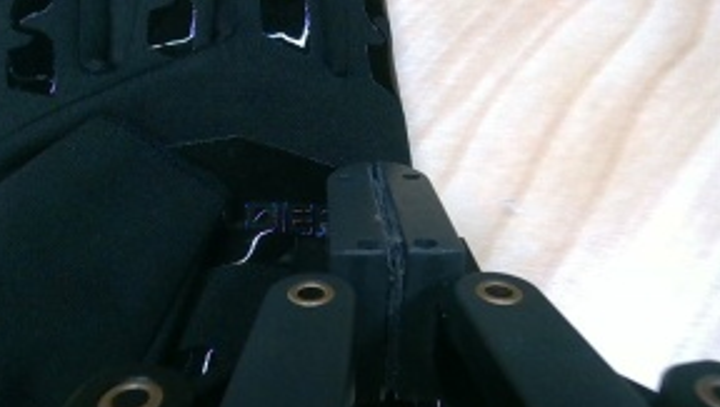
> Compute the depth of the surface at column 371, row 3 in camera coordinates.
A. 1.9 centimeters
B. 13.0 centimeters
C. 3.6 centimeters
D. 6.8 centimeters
B. 13.0 centimeters
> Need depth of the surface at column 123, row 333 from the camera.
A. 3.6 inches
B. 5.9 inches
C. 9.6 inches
A. 3.6 inches
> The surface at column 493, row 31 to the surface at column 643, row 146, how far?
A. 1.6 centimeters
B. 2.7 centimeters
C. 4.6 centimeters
C. 4.6 centimeters
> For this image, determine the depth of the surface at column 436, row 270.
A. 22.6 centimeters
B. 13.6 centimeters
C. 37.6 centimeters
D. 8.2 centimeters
D. 8.2 centimeters
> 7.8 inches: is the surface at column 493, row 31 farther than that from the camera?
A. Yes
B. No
B. No
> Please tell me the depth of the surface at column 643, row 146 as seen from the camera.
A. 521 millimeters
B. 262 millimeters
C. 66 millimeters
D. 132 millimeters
D. 132 millimeters
